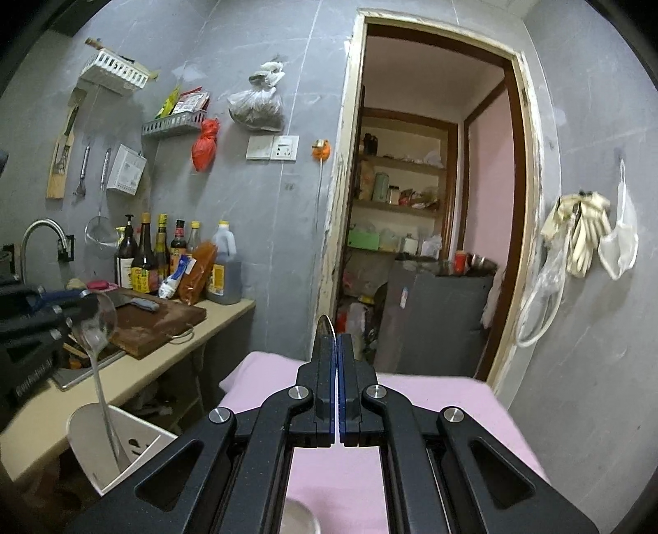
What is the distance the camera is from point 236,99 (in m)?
0.613

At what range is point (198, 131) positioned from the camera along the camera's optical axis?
72.5 cm

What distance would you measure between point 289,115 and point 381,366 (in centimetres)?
139.9

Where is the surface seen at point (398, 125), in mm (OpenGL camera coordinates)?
(590, 1307, -1846)

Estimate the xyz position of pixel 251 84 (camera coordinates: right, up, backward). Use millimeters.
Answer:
(-258, 633, -618)

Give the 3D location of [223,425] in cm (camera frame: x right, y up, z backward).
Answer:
(-3.2, -4.5, -6.2)

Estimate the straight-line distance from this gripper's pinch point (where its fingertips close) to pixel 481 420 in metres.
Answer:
0.376

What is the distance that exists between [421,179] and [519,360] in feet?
5.598

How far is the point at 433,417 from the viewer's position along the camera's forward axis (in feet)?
0.229

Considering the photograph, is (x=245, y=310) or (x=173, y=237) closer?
(x=245, y=310)

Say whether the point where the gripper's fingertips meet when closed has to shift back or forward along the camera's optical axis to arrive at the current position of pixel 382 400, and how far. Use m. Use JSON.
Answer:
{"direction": "back", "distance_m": 0.054}

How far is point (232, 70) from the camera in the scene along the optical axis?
680 mm

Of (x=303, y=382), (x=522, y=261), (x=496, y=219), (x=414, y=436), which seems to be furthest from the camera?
(x=496, y=219)

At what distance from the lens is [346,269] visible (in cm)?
202.9

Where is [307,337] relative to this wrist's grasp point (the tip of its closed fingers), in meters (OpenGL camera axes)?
(-0.077, -0.163, -0.694)

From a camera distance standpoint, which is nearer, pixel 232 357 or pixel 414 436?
pixel 414 436

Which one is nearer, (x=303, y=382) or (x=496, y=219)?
(x=303, y=382)

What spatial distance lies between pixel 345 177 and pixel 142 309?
27.11 inches

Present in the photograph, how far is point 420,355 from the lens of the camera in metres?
1.167

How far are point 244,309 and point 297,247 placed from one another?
0.250 meters

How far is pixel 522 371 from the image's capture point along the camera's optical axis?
2.399 ft

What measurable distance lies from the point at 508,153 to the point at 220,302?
5.099 feet

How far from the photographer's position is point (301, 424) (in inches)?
2.73

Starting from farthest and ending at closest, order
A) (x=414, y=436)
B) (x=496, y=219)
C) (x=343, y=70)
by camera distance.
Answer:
(x=496, y=219) → (x=343, y=70) → (x=414, y=436)

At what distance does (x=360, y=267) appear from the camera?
2.035 meters

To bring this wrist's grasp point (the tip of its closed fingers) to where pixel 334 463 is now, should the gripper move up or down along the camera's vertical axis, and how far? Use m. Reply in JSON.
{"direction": "down", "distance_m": 0.190}

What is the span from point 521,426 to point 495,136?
1.563 metres
